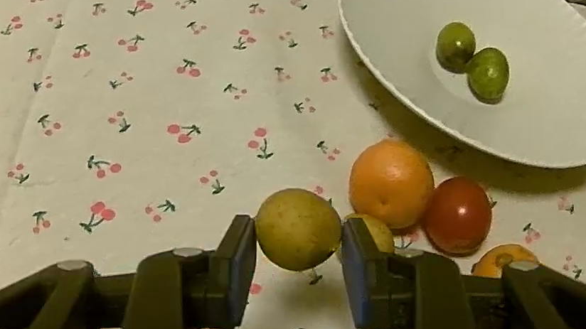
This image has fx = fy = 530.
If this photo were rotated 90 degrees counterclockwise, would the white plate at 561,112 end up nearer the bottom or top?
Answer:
top
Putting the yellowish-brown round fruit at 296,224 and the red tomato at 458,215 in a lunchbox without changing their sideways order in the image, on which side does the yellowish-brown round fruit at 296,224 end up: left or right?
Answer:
left
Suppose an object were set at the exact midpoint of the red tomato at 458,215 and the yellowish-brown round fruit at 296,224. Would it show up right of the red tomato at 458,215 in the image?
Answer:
no
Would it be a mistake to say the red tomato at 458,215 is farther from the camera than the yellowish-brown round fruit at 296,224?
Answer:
no
